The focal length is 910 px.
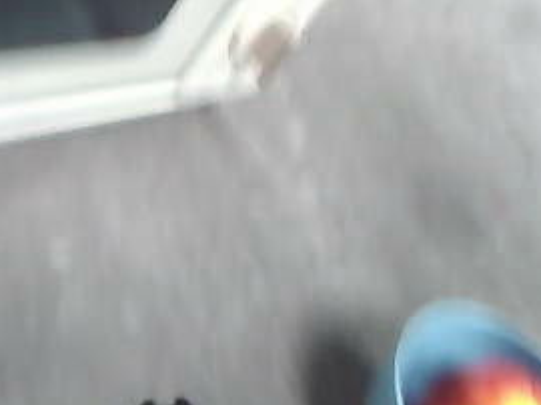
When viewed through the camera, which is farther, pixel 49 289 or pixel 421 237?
pixel 421 237

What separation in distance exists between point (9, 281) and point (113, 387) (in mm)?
66

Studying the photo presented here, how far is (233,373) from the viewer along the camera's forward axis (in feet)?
1.412

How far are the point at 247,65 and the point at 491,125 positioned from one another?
10.74 inches

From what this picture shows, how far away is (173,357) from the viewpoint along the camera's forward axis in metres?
0.416

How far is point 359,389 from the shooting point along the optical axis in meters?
0.468

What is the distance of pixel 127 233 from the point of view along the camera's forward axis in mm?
444

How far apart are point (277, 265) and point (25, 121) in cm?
15.7

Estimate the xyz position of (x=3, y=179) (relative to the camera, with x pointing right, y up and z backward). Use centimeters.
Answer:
(-12.7, 1.1, -42.1)

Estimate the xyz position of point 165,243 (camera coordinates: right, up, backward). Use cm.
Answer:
(-5.3, -2.1, -45.3)

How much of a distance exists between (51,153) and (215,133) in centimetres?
11.0

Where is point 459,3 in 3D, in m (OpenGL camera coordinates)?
(0.154, 0.164, -0.773)

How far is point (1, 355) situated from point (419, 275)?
26.6cm

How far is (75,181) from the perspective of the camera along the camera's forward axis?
445 millimetres

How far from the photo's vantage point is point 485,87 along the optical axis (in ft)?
2.347

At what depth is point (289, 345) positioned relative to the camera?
459 millimetres

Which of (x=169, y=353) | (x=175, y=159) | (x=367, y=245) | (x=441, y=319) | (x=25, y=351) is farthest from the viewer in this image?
(x=367, y=245)

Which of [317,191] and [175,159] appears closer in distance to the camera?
[175,159]

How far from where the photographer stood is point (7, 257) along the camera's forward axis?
398mm

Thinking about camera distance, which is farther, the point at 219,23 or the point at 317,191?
the point at 317,191

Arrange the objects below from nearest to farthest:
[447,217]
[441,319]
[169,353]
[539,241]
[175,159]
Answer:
[169,353], [441,319], [175,159], [447,217], [539,241]

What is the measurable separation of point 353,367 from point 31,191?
18.7 cm

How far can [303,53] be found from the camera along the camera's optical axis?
615 mm
